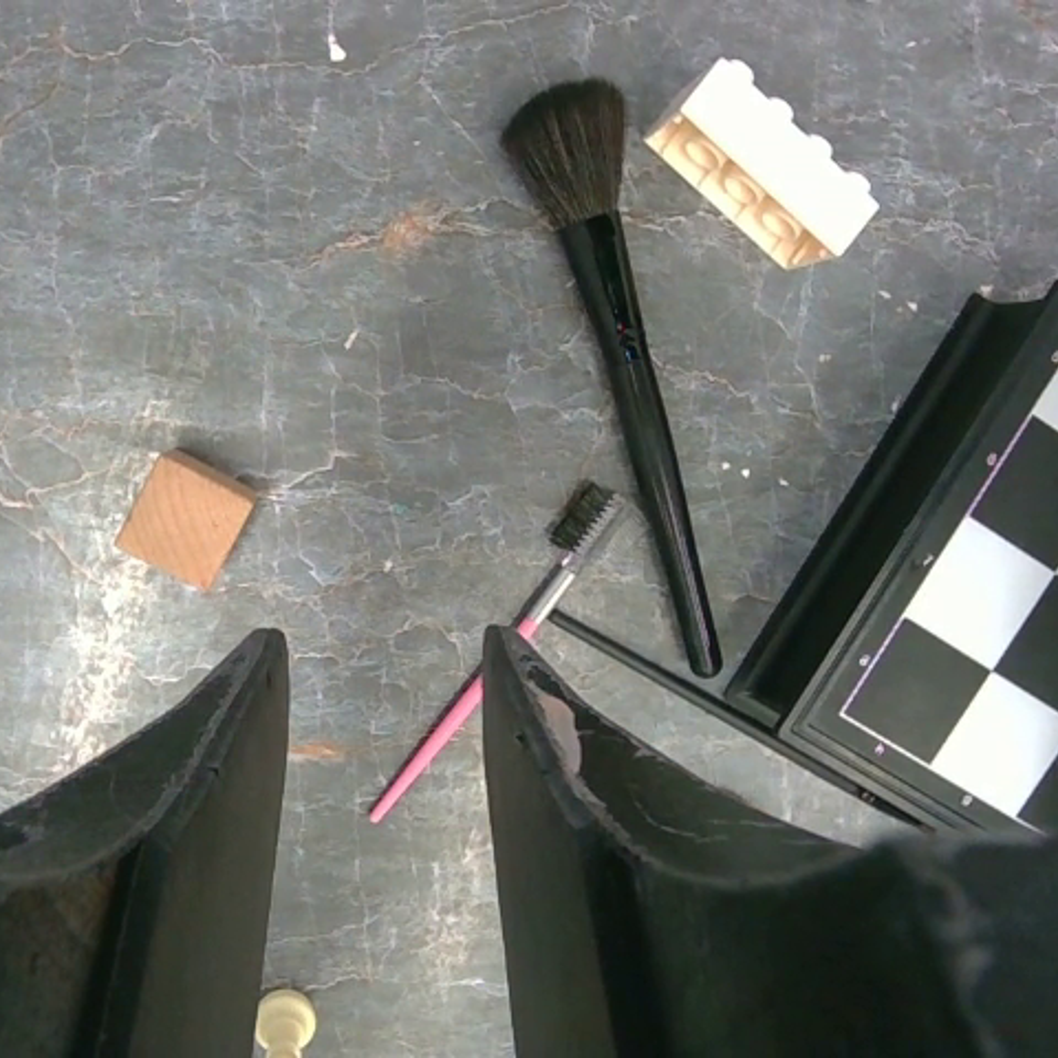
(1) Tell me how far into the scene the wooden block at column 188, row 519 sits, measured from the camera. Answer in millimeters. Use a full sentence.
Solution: In camera coordinates, the wooden block at column 188, row 519 has a depth of 270 millimeters.
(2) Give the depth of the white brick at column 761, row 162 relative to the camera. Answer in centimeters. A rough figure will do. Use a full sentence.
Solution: In camera coordinates, the white brick at column 761, row 162 has a depth of 27 centimeters.
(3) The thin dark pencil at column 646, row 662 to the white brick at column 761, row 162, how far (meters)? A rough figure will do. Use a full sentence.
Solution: The estimated distance from the white brick at column 761, row 162 to the thin dark pencil at column 646, row 662 is 0.16 meters.
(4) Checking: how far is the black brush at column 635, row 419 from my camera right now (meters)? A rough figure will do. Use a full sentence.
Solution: The distance from the camera to the black brush at column 635, row 419 is 0.30 meters.
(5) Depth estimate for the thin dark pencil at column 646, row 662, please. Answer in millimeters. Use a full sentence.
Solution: The estimated depth of the thin dark pencil at column 646, row 662 from the camera is 319 millimeters.
